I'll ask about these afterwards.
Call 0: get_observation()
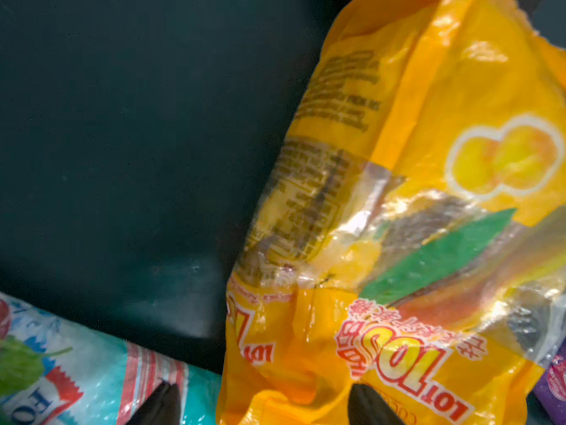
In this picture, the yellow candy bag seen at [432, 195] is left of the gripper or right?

Right for the yellow candy bag seen at [432, 195].

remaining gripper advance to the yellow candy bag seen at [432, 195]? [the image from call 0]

1.5 cm.

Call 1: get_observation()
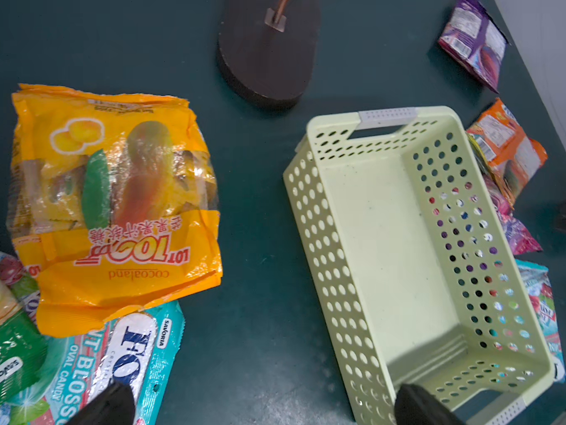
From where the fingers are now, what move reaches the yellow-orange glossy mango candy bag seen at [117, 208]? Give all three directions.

11.3 cm left, 1.3 cm up and 14.0 cm forward in the gripper frame.

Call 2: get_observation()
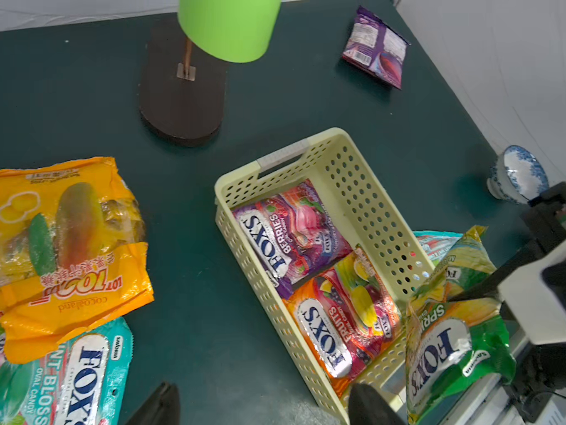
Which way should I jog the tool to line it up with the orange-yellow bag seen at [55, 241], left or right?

Left, that's it.

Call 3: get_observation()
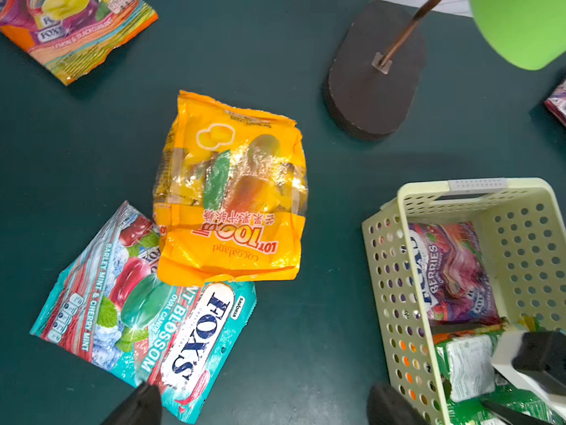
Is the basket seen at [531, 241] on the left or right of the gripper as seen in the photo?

The basket seen at [531, 241]? right.

